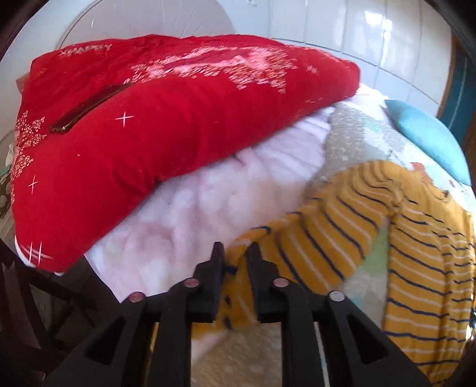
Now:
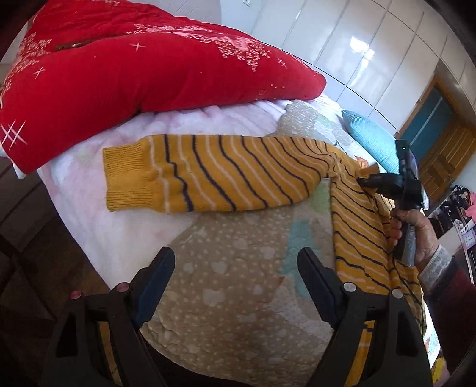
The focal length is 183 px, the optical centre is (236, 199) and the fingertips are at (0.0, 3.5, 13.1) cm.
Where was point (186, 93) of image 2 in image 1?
[208, 147]
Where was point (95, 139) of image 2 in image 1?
[119, 231]
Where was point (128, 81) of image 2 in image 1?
[126, 170]
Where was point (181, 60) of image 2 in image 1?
[187, 115]
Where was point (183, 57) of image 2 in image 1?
[188, 107]
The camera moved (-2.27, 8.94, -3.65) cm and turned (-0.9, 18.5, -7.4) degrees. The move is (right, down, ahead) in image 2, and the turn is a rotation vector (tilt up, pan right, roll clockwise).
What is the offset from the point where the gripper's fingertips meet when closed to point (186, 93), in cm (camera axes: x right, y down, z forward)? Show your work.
Match in image 1: (208, 147)
Lens distortion: too large to triangulate
Depth ≈ 24.5 cm
Right of the camera ≈ -7.8 cm
Down from the camera ≈ -16.5 cm
From the fingertips = (right, down, depth) - fingertips = (-7.8, -16.5, 24.5) - (0.0, 3.5, 13.1) = (-7.8, -20.0, 11.4) cm
Would closing now pinch that exact spot? no
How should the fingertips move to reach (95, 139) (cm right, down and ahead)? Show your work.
Match in image 1: (119, 231)
Lens distortion: too large to triangulate
Depth ≈ 17.2 cm
Right of the camera ≈ -17.8 cm
Down from the camera ≈ -7.5 cm
From the fingertips = (right, down, depth) - fingertips = (-17.8, -7.5, 17.2) - (0.0, 3.5, 13.1) = (-17.8, -11.0, 4.1) cm
Would closing now pinch that exact spot? no
